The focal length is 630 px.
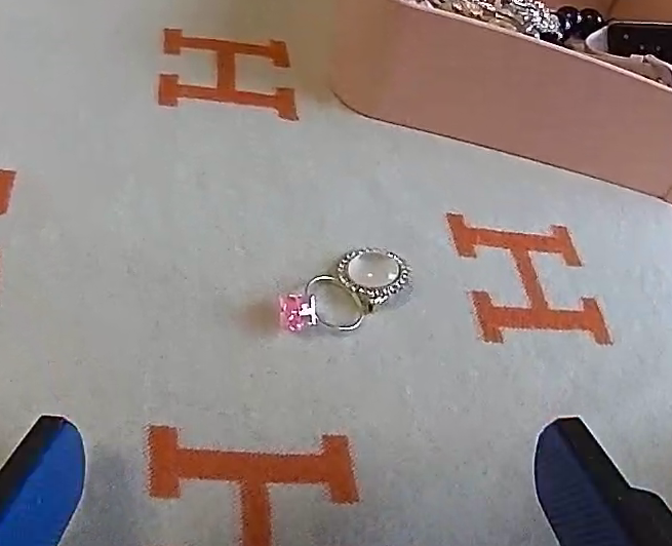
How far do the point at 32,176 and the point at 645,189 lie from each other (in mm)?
217

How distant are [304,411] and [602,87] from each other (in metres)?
0.141

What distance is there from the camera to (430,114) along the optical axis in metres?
0.207

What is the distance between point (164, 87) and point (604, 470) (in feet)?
0.559

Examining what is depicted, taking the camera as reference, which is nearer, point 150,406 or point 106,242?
point 150,406

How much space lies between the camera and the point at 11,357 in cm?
13.3

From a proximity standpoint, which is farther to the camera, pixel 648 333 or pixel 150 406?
pixel 648 333

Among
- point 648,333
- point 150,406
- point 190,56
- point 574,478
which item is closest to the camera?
point 574,478

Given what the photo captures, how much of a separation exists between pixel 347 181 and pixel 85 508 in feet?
0.391

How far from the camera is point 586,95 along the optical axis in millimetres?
194

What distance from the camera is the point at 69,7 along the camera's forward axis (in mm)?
210

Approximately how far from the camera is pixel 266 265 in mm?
165

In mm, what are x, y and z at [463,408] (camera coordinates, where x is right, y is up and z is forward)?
(32, -34, 155)

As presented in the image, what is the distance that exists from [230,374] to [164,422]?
0.064ft

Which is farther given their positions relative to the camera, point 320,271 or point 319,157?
point 319,157

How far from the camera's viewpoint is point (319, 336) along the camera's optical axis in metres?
0.157

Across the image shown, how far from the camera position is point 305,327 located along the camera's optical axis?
15.7 centimetres

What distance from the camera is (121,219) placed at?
0.532 feet

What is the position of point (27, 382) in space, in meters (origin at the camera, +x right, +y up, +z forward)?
(-0.070, -0.025, 0.131)

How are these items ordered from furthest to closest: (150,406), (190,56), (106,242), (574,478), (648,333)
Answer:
(190,56) > (648,333) > (106,242) > (150,406) > (574,478)

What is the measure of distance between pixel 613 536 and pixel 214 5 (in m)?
0.224

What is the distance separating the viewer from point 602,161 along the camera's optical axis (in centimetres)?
21.7

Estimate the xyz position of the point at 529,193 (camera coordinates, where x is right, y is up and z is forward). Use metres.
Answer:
(0.067, 0.027, 0.208)
